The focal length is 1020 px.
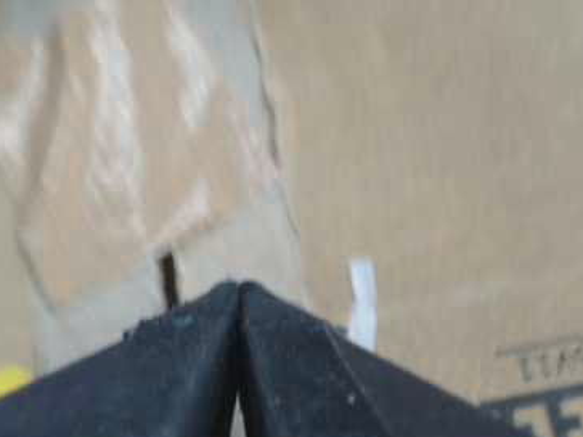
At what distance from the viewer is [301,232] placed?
18.1cm

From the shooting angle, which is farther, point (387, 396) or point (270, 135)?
point (270, 135)

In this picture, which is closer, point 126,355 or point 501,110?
point 126,355

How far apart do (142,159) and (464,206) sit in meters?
0.061

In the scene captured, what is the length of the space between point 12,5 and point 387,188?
3.79 inches

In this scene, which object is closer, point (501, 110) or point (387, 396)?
point (387, 396)

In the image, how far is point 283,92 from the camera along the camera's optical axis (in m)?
0.196

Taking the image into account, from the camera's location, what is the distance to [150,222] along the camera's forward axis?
18.7cm

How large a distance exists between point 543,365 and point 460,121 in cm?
4.8

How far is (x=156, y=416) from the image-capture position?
0.082 metres

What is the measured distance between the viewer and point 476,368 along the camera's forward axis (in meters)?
0.163

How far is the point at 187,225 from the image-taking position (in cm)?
18.6

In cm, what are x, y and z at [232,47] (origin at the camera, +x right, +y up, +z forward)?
(-1.2, 3.4, 20.3)

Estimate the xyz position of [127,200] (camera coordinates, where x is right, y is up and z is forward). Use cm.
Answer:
(-3.1, 0.3, 19.0)

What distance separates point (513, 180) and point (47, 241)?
0.085 metres

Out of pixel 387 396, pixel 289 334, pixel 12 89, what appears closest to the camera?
pixel 387 396

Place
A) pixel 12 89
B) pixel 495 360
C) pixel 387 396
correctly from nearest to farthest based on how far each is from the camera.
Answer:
pixel 387 396 < pixel 495 360 < pixel 12 89

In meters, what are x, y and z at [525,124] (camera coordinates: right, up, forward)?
(0.041, 0.016, 0.183)

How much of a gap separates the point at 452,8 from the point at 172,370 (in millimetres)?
121

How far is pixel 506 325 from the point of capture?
0.545ft

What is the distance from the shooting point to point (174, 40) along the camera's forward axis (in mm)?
207

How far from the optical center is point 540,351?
163mm

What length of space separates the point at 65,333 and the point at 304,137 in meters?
0.056
